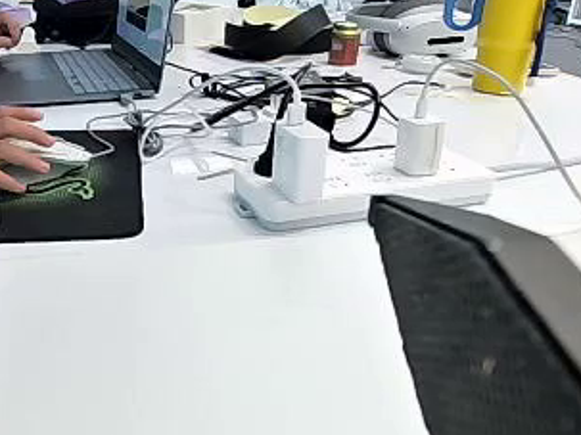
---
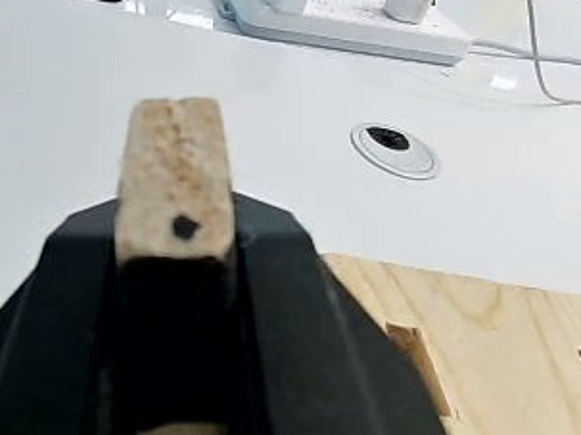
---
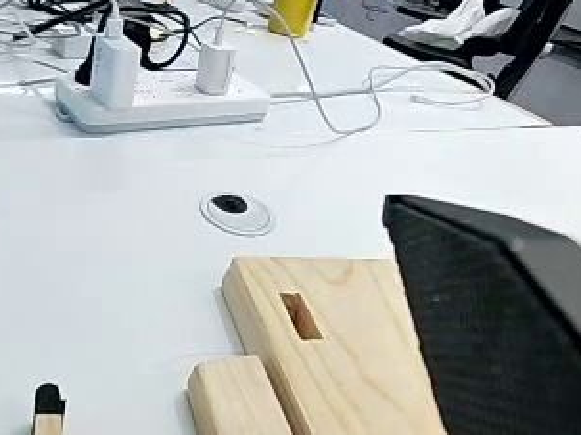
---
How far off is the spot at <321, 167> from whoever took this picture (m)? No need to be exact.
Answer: 0.56 m.
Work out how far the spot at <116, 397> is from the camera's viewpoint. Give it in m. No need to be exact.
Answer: 0.28 m.
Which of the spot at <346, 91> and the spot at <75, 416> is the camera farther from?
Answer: The spot at <346, 91>.
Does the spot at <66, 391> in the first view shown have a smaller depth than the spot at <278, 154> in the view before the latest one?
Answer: Yes.
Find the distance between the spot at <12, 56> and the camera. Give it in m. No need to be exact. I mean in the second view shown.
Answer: 0.33 m.
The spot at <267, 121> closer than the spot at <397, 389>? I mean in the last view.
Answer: No.
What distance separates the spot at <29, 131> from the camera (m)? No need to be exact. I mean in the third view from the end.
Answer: 0.51 m.
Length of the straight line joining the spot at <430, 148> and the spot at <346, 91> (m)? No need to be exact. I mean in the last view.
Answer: 0.16 m.
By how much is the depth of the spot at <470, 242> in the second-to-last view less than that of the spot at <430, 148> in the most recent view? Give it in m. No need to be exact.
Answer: 0.34 m.
